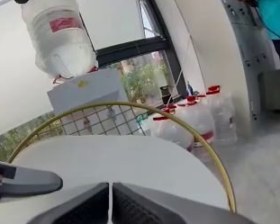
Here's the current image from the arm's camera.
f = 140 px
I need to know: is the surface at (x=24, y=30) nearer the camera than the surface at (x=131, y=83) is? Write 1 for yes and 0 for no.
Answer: 1
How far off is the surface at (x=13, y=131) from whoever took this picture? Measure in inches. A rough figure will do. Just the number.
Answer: 34
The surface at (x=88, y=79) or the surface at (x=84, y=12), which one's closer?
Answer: surface at (x=88, y=79)
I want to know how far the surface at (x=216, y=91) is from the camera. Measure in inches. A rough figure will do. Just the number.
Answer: 42
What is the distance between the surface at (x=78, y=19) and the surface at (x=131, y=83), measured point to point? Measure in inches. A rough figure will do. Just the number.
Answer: 41
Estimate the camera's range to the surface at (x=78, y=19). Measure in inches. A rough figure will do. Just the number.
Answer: 20
